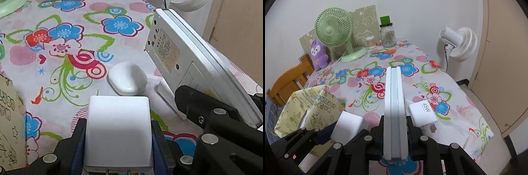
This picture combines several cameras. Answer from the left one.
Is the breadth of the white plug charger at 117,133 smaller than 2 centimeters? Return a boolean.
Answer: false
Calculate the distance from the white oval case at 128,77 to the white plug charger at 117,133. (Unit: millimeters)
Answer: 147 millimeters
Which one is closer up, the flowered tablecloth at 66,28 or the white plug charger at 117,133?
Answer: the white plug charger
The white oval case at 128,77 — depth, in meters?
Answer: 0.244 meters
